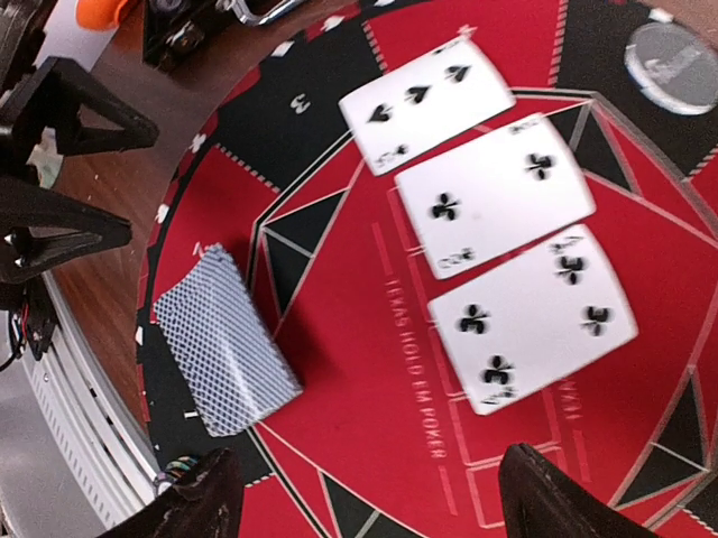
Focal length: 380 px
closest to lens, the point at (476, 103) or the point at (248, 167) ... point at (476, 103)
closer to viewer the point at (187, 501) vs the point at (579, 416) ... point at (187, 501)
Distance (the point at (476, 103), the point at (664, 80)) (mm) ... 112
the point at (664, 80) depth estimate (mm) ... 145
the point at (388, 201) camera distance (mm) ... 198
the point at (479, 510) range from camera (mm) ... 156
